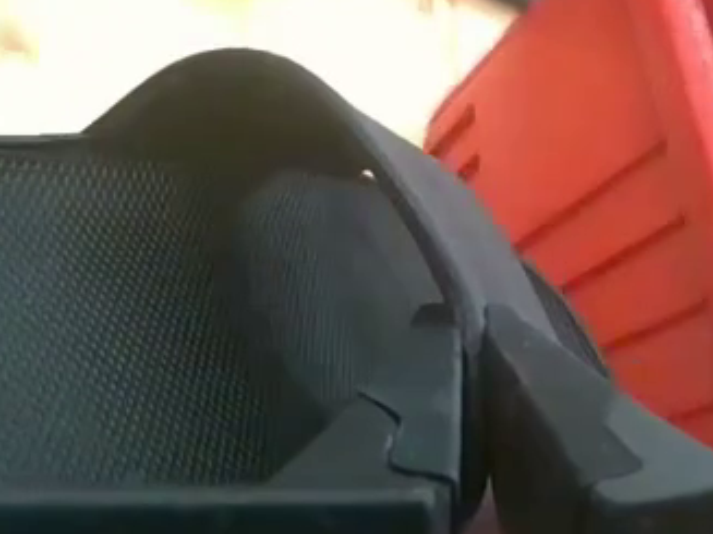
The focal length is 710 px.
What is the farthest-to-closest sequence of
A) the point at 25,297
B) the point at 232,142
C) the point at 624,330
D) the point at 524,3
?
the point at 524,3 → the point at 624,330 → the point at 232,142 → the point at 25,297

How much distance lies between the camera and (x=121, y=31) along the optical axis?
0.367 m

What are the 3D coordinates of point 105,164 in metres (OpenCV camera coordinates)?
(-0.050, -0.020, 0.142)

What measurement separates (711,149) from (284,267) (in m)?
0.152

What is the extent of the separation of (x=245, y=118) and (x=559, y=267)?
185 millimetres

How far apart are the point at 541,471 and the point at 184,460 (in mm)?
68

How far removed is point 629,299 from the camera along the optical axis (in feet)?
0.846

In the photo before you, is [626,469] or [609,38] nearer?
[626,469]

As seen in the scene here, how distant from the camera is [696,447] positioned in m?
0.064

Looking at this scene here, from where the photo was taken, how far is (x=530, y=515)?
0.249ft

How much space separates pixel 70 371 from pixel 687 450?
96 millimetres

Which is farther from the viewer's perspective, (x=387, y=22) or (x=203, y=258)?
(x=387, y=22)

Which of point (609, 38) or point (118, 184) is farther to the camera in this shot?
point (609, 38)

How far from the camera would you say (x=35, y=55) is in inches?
13.28

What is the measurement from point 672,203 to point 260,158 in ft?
0.523

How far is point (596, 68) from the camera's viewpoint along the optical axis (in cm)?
29.8

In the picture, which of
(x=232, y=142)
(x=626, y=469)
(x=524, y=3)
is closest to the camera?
(x=626, y=469)

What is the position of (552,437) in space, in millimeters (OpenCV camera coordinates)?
(19, 16, 68)

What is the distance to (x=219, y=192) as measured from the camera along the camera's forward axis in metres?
0.150

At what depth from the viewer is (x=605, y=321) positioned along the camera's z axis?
0.874 ft

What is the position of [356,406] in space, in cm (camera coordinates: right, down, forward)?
(0.0, 1.4, 7.3)

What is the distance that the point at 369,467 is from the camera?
6.2cm

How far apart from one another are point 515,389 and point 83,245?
8.6 centimetres
